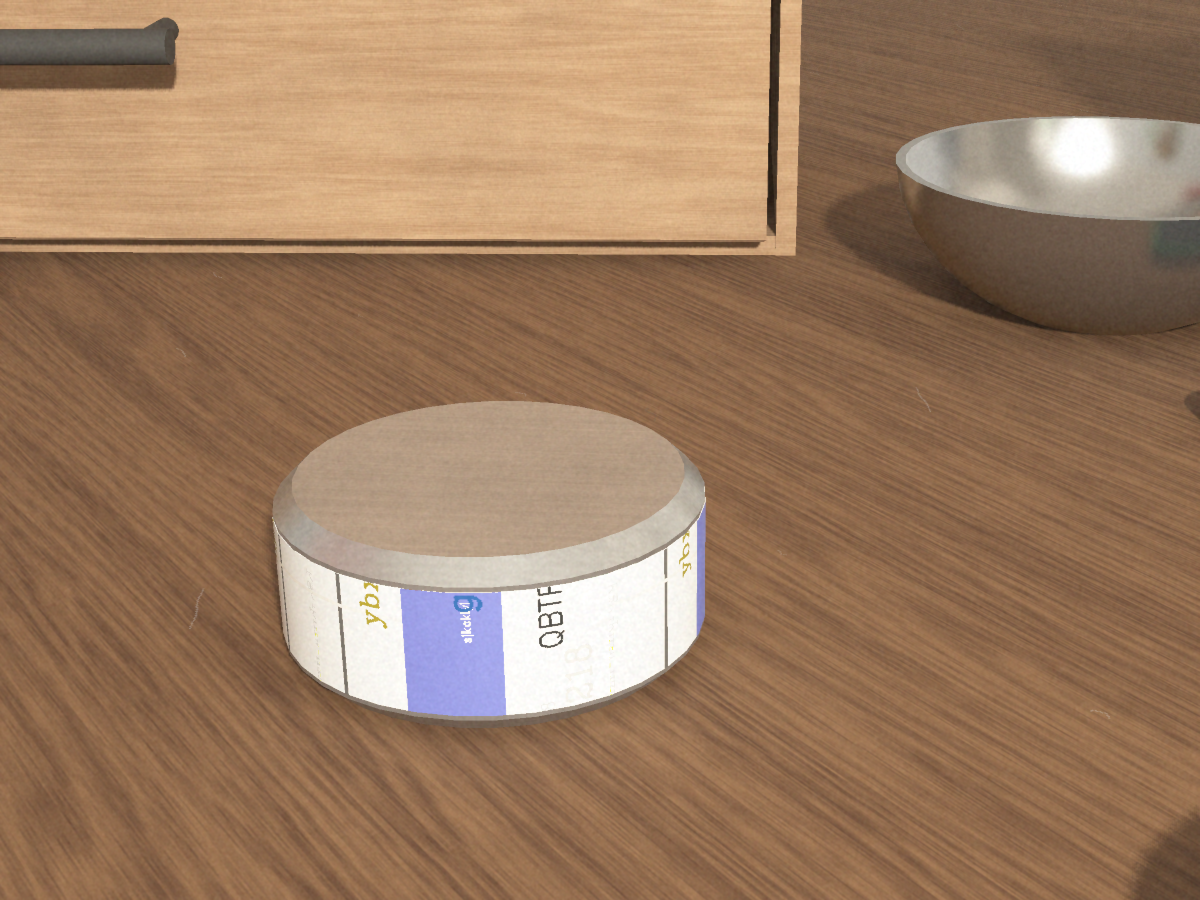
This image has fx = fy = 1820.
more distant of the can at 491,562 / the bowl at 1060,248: bowl
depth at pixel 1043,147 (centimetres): 59.8
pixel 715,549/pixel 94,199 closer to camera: pixel 715,549
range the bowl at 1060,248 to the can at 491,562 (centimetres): 23.5
